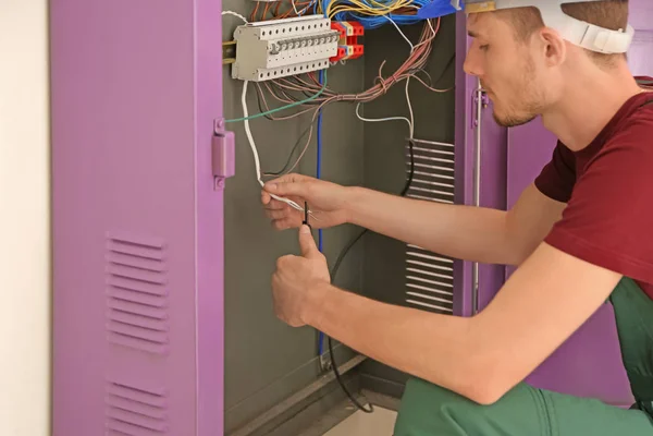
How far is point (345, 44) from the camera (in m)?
2.191
